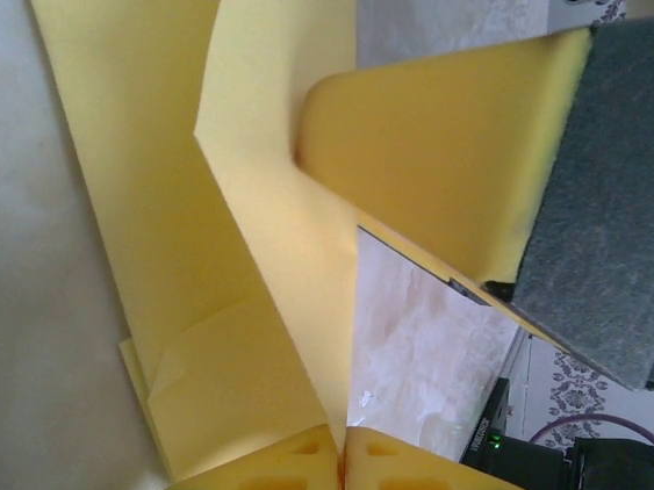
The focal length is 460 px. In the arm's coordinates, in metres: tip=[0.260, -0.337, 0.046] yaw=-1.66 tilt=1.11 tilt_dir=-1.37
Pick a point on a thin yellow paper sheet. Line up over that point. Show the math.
Thin yellow paper sheet: at (224, 388)
Where the gripper would land: (285, 432)
Error right in the picture ≈ -0.010 m
Error up in the picture ≈ 0.012 m
Picture right, in the arm's axes = (cos(yaw), sin(yaw)) = (cos(-1.66), sin(-1.66)) = (-0.089, -0.996)
Picture up, in the arm's axes = (-sin(yaw), cos(yaw)) = (0.996, -0.089)
Move = error right · picture right + error up · picture up = -0.010 · (-0.089, -0.996) + 0.012 · (0.996, -0.089) = (0.013, 0.009) m
Target = tip + move = (0.260, -0.337) + (0.013, 0.009) = (0.273, -0.328) m
Length of the move = √(0.013² + 0.009²) = 0.016 m
Already lined up (within 0.02 m)? 0.016 < 0.02, so yes
